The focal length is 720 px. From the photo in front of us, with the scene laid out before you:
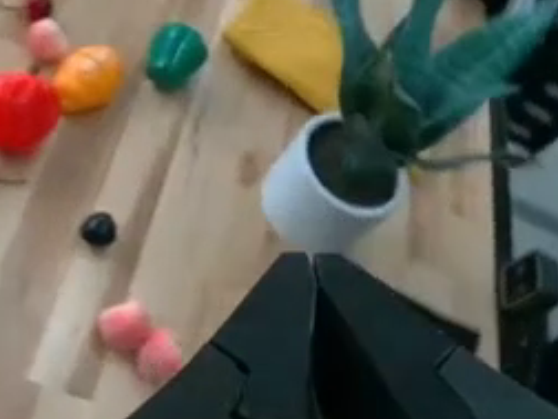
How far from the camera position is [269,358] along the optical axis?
0.237 ft

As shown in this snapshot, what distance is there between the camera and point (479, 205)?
0.71 meters

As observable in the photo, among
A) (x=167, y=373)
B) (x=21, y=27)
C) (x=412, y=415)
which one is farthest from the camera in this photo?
(x=21, y=27)

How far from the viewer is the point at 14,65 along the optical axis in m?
0.55

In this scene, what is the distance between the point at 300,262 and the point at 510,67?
0.43 meters

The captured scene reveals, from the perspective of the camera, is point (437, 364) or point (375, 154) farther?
point (375, 154)

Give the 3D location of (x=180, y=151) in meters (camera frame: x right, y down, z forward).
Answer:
(-0.080, -0.047, 0.578)

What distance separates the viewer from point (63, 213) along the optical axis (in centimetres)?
50.6

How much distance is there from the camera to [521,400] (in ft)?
0.21

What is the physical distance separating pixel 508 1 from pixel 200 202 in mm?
526

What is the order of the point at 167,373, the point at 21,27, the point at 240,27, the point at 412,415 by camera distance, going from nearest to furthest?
the point at 412,415 → the point at 167,373 → the point at 21,27 → the point at 240,27

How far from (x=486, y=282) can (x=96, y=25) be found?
0.41 metres

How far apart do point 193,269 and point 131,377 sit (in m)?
0.09

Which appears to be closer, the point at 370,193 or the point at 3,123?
the point at 3,123

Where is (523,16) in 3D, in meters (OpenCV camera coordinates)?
(0.165, -0.131, 0.482)

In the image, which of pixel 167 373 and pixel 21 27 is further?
pixel 21 27

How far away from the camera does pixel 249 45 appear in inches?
25.53

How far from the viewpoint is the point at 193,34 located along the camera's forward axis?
0.59m

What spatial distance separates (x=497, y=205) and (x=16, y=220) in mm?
459

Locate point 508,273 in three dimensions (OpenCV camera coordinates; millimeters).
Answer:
(205, 57, 656)

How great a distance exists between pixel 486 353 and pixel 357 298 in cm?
56.5

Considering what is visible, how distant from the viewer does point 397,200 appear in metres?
0.56

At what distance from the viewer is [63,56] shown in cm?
55.9
